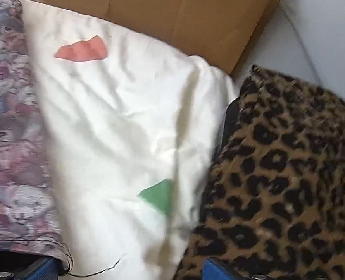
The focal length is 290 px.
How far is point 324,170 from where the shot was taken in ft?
0.82

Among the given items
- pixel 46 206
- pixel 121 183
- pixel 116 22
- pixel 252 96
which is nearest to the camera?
pixel 46 206

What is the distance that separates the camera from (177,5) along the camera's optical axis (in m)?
0.40

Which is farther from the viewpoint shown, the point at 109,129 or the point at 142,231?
the point at 109,129

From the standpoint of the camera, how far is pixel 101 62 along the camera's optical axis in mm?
355

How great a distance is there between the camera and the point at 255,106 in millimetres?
265

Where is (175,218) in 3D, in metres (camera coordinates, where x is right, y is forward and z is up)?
(0.003, 0.234, -0.065)

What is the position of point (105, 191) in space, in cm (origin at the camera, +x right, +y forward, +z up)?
(-5.4, 22.7, -4.1)

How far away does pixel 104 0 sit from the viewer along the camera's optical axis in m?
0.44

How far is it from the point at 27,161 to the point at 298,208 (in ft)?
0.75

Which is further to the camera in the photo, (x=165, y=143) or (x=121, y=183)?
(x=165, y=143)

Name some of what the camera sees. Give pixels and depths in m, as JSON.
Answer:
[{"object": "cream duvet", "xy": [119, 124], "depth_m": 0.290}, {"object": "folded leopard-print garment", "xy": [286, 182], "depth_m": 0.228}, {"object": "bear-print panel", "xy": [3, 201], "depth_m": 0.185}]

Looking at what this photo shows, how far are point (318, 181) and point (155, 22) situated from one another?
0.33 m

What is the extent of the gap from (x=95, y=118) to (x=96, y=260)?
150 millimetres

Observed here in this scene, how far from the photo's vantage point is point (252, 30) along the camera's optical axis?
377 mm

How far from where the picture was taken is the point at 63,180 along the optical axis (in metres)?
0.22

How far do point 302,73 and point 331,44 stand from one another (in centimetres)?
6.9

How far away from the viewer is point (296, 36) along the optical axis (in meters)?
0.38
